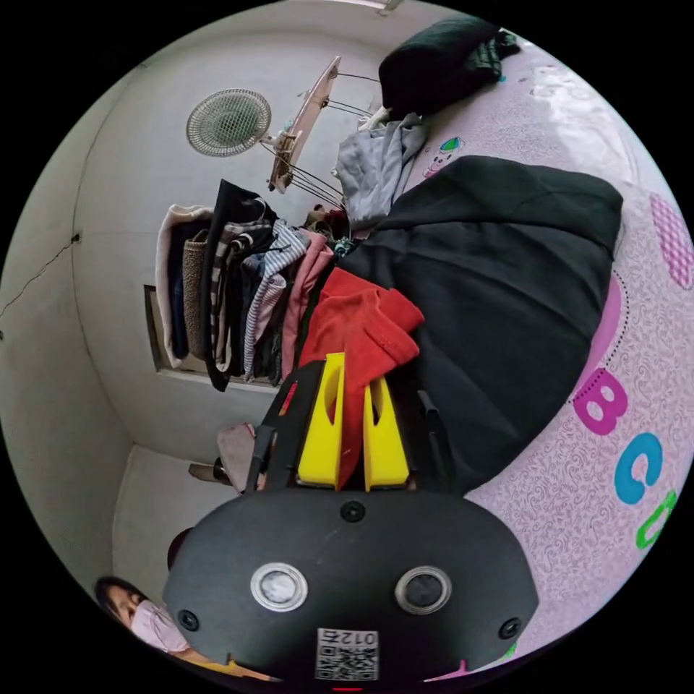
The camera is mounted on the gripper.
<question>Which is nearer in depth, the point at (474, 334) or the point at (449, 243)? Return JSON.</question>
<answer>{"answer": "point at (474, 334)"}</answer>
<question>Which is nearer in depth, the point at (506, 243) or the point at (195, 214)? Return JSON.</question>
<answer>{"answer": "point at (506, 243)"}</answer>
<question>Which is nearer in depth, the point at (210, 210) or the point at (476, 193)? Return JSON.</question>
<answer>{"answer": "point at (476, 193)"}</answer>
<question>What's the distance from my viewpoint to the point at (498, 233) (m)? Return JSON.</question>
<answer>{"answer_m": 0.126}</answer>
<question>If you stretched a string from the point at (506, 243) straight to the point at (195, 214), how long would it be (m)? Return JSON.</question>
<answer>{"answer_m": 0.576}</answer>
